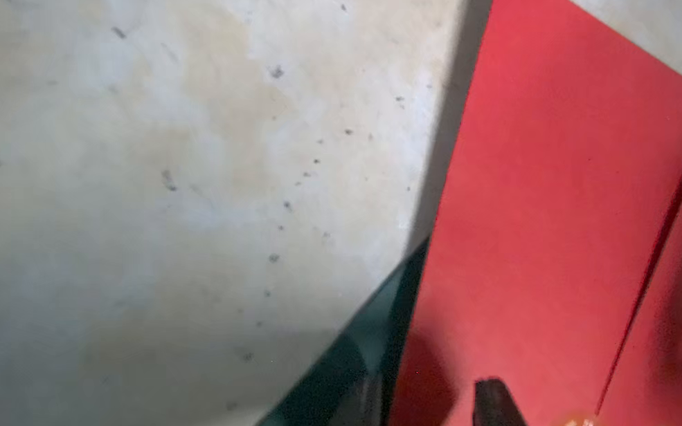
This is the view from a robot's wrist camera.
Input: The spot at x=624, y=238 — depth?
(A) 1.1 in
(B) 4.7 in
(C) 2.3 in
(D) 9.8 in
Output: (B)
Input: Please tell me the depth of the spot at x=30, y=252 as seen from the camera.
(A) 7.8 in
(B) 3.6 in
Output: (B)
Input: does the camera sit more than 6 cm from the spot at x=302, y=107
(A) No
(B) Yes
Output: (B)
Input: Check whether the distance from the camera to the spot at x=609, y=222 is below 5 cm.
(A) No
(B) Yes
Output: (A)
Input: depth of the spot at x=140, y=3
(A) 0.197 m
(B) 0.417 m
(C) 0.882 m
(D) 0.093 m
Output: (D)
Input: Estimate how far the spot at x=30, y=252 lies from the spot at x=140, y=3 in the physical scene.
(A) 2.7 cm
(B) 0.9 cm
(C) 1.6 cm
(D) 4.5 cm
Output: (D)
